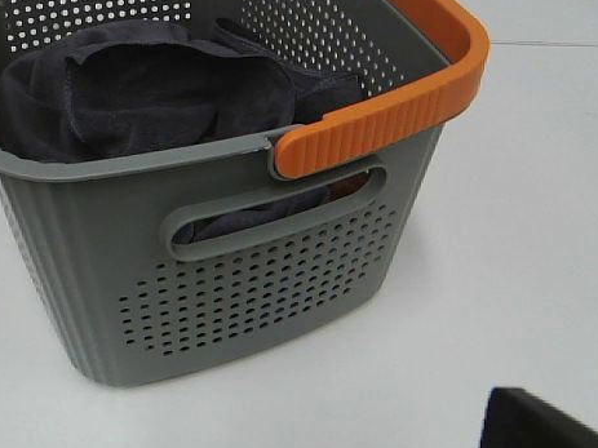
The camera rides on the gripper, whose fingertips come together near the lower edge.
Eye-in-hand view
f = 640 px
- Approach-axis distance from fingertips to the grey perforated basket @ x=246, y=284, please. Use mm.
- 224 millimetres
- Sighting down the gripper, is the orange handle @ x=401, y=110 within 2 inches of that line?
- Nope
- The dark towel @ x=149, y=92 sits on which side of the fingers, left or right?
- Left
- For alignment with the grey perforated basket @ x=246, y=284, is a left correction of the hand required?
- Nope
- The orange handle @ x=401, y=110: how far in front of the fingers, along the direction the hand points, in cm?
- 19.4 centimetres
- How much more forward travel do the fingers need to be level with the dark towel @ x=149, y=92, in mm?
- 356 millimetres
